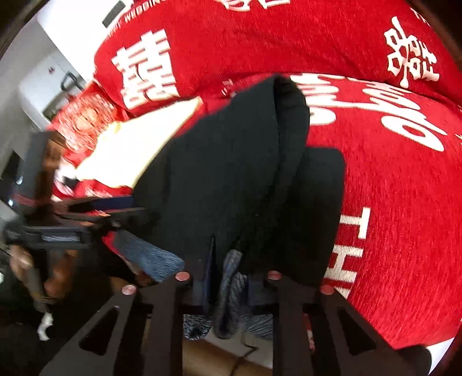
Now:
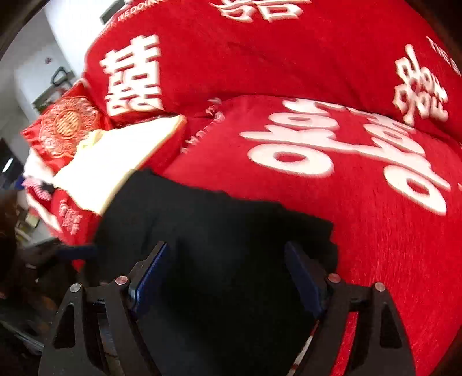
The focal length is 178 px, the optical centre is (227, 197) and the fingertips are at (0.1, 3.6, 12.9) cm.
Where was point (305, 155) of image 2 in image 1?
[313, 112]
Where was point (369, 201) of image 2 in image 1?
[369, 139]
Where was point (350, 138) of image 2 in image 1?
[350, 98]
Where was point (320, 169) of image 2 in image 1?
[326, 119]
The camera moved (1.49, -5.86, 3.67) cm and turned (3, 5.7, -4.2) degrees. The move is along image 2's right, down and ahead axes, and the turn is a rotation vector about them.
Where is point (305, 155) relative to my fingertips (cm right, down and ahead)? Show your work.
Same point in image 1: (313, 112)
Lens distortion: too large to triangulate
Depth by eye ≈ 23.1 cm
Right of the camera ≈ 11.2 cm
Down from the camera ≈ -5.9 cm
From the fingertips = (right, down, depth) − fingertips = (11.2, -5.9, 23.1) − (0.1, 3.6, 12.9) = (11.1, -9.5, 10.2) cm
Would closing now pinch that exact spot? no
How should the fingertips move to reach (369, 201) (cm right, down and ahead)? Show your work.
Same point in image 1: (369, 139)
Lens distortion: too large to triangulate
Depth by eye ≈ 15.5 cm
Right of the camera ≈ 16.2 cm
Down from the camera ≈ 0.4 cm
From the fingertips = (right, down, depth) − fingertips = (16.2, 0.4, 15.5) − (0.1, 3.6, 12.9) = (16.1, -3.2, 2.6) cm
Would closing now pinch that exact spot? no
